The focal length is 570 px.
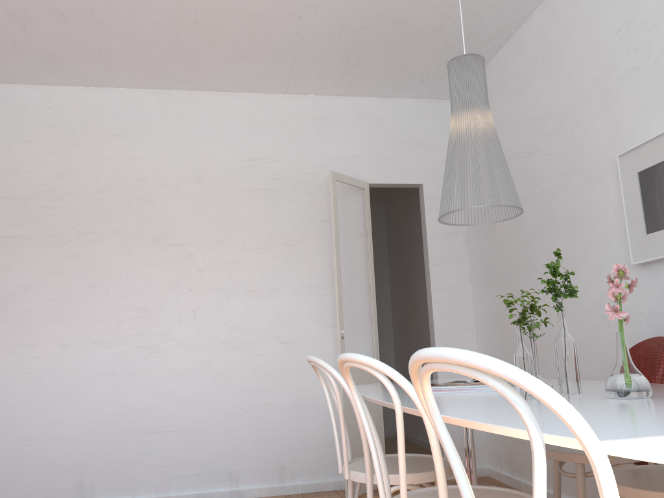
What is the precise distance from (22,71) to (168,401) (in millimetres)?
2439

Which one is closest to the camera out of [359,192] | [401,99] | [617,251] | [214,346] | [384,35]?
[617,251]

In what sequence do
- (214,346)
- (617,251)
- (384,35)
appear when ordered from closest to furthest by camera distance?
(617,251) → (384,35) → (214,346)

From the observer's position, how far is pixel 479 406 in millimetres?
1431

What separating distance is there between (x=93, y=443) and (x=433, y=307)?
8.31ft

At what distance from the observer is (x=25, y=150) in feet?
13.1

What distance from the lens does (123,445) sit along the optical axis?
3.78 meters

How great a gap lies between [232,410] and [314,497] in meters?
0.79

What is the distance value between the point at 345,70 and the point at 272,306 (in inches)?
69.3

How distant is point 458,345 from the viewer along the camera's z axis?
4.31 meters

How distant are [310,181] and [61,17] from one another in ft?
6.26

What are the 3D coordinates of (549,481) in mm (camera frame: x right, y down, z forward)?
(1287, 1316, 3401)

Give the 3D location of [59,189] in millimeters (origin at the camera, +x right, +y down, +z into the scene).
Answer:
(-1887, -486, 3988)

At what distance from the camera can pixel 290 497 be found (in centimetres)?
381

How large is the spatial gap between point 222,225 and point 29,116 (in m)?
1.54

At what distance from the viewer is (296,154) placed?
171 inches

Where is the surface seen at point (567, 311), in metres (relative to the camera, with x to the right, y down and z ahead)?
(1.31, 0.29, 3.19)

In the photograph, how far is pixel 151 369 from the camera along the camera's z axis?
3.89m

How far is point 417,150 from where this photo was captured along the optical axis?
453 centimetres

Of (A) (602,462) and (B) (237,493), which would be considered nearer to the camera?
(A) (602,462)

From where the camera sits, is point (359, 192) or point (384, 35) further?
point (359, 192)

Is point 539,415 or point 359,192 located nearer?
point 539,415

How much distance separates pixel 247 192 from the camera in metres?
4.22
